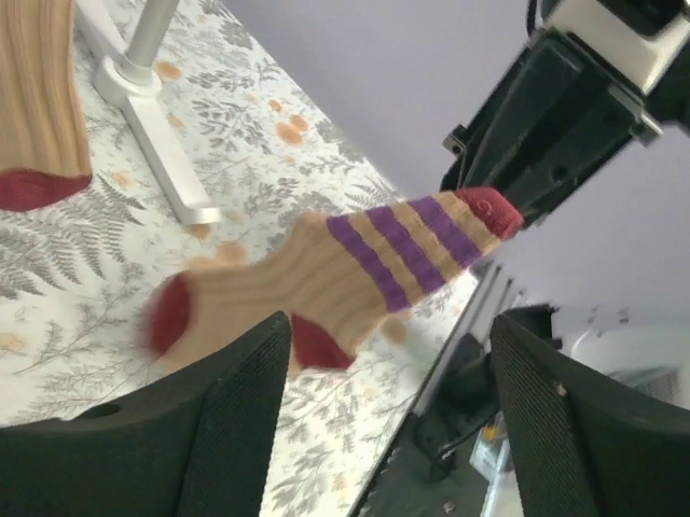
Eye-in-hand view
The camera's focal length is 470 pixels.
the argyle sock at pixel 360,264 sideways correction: 17 millimetres to the left
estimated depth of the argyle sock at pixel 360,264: 231 millimetres
